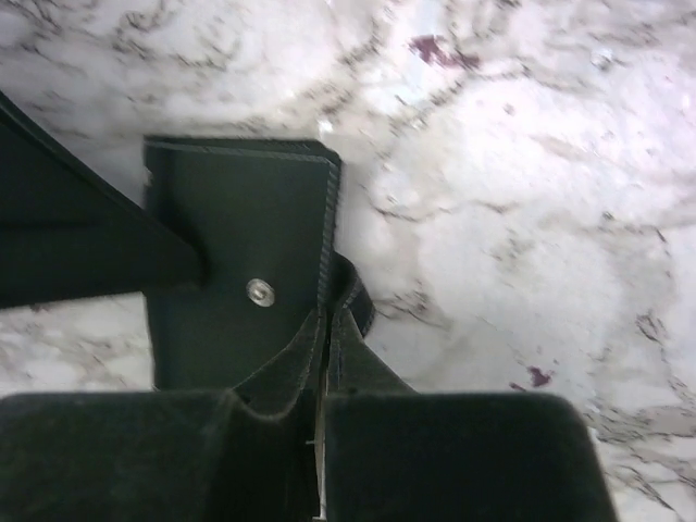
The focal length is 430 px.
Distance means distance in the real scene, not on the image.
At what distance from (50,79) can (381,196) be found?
0.143 metres

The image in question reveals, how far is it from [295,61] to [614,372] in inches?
6.89

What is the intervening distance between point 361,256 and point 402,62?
0.074 meters

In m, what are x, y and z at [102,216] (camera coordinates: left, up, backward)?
(0.078, 0.015, -0.132)

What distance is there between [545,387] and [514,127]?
0.342ft

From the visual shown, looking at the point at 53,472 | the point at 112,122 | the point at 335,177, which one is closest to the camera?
the point at 53,472

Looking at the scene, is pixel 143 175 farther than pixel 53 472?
Yes

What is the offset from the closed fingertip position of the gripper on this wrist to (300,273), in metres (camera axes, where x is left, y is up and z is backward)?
(0.013, 0.016, -0.007)

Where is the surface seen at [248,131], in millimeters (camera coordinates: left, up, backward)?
(40, 52, -167)

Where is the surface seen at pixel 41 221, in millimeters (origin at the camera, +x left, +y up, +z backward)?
(89, 12, -121)

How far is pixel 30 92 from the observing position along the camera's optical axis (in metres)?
0.174

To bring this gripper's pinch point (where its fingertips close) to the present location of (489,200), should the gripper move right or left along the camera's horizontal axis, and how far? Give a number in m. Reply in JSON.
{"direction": "right", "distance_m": 0.058}

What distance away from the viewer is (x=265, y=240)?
6.14 inches

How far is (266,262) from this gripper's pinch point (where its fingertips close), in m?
0.033

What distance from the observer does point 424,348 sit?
17.7cm

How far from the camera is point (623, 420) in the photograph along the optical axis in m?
0.173

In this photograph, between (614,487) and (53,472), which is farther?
(614,487)

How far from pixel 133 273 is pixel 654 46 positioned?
192 mm

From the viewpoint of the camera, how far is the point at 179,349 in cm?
17.7

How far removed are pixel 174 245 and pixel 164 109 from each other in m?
0.061

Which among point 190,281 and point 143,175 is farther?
point 143,175

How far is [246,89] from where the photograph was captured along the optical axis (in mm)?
164

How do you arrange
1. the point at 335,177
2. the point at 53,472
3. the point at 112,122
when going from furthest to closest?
the point at 112,122 > the point at 335,177 > the point at 53,472

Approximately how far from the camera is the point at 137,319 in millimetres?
189

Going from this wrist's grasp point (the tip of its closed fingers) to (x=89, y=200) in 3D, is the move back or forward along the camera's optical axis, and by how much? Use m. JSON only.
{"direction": "back", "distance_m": 0.020}

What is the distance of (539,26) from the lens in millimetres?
148

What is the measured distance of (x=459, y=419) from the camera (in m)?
0.032
